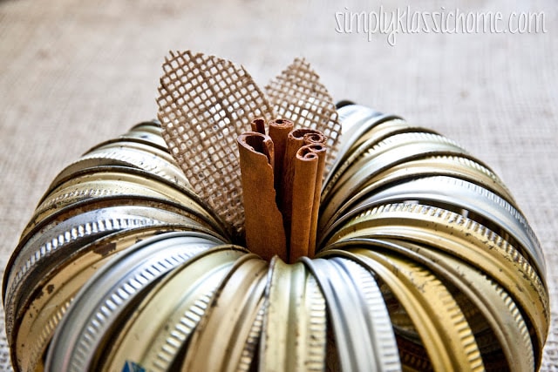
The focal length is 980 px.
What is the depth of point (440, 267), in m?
0.401
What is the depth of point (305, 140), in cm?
42.1
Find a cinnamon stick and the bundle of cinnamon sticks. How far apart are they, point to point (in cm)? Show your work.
Cinnamon stick: pixel (261, 197), depth ≈ 42.4 cm
Bundle of cinnamon sticks: pixel (281, 188), depth ≈ 44.5 cm
Gap across the image ≈ 1.0 cm
Depth gap = 44.5 - 42.4 = 2.1 cm
Straight-line distance = √(gap across the image² + depth gap²) = √(1.0² + 2.1²) = 2.3 cm
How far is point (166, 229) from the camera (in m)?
0.420
